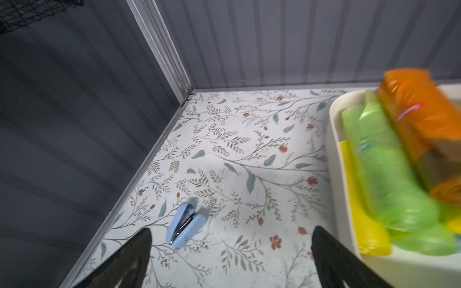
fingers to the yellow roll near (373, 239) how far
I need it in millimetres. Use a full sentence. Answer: The Euclidean distance from the gripper fingertips to the yellow roll near (373, 239) is 168 millimeters.
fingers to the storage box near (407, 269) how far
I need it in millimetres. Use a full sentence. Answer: The Euclidean distance from the gripper fingertips to the storage box near (407, 269) is 223 millimeters.
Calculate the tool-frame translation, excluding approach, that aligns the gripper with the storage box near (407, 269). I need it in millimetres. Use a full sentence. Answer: To line the gripper up with the storage box near (407, 269) in its own frame, it should move 193 millimeters to the right and 105 millimeters down.
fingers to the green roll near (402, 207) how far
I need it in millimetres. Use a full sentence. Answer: The Euclidean distance from the gripper fingertips to the green roll near (402, 207) is 160 millimeters.
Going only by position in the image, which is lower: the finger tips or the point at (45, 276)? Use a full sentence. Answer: In the image, the point at (45, 276) appears lower than the finger tips.
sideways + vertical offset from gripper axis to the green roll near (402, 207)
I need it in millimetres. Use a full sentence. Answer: The alignment correction needed for the green roll near (402, 207) in the gripper's frame is 153 millimeters to the right and 23 millimeters down.
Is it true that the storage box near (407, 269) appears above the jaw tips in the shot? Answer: No.
